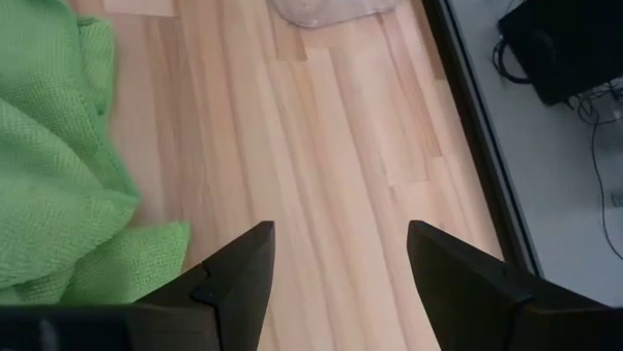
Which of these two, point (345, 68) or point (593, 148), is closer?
point (345, 68)

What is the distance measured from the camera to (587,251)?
5.758ft

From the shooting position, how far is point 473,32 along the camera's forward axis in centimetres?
182.4

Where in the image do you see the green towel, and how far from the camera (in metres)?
(49, 165), 0.150 metres

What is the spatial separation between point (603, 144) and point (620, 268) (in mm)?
774

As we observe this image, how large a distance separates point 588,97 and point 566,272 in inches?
49.27

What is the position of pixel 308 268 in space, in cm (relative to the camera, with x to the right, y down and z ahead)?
(-0.2, 6.2, 22.5)

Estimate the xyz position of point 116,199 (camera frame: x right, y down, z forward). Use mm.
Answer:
(-91, 11, 157)

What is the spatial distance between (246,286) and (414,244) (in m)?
0.053

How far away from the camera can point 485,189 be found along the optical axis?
31.6cm

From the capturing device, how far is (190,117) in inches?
8.59

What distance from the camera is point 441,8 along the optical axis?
0.335m

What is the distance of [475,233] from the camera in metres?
0.299

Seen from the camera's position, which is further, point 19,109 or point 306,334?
point 306,334

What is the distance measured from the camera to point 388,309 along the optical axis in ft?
0.795

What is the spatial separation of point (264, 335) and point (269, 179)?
98mm

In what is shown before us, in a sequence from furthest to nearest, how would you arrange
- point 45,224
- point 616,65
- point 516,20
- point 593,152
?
point 593,152 → point 516,20 → point 616,65 → point 45,224

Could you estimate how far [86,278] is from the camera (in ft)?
0.504
